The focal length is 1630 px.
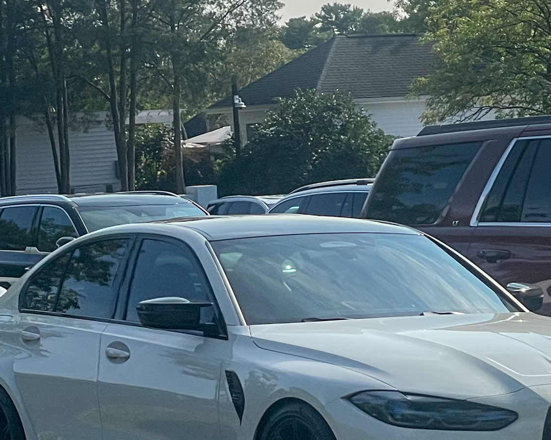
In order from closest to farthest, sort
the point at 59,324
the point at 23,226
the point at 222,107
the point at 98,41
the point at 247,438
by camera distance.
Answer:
the point at 247,438 → the point at 59,324 → the point at 23,226 → the point at 98,41 → the point at 222,107

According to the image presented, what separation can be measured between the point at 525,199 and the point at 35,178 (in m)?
60.4

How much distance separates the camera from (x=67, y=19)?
59156 mm

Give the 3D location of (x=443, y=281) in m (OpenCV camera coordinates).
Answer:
(0.88, 0.32, 8.56)

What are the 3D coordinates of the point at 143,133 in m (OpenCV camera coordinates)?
(-5.57, -3.65, 69.71)

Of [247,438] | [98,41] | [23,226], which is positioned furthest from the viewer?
[98,41]

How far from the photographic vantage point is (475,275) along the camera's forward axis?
8779mm

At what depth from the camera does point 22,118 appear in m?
64.7

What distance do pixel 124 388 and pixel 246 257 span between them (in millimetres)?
908

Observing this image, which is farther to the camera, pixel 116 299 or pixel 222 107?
pixel 222 107

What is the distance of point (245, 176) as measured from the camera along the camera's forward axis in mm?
49465

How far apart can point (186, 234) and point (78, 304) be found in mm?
794

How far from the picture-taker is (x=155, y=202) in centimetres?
2006

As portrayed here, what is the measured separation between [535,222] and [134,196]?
10835 millimetres

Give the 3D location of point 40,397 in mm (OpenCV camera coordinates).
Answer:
(-1255, 946, 8702)

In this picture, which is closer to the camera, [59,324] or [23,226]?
[59,324]

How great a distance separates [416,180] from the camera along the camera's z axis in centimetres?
1106

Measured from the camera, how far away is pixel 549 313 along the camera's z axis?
32.0 feet

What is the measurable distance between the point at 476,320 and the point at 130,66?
5327 centimetres

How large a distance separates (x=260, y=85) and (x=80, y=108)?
8180 millimetres

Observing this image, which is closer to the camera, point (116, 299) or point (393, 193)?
point (116, 299)

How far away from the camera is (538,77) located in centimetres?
4118

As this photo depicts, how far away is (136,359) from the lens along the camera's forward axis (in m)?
8.19
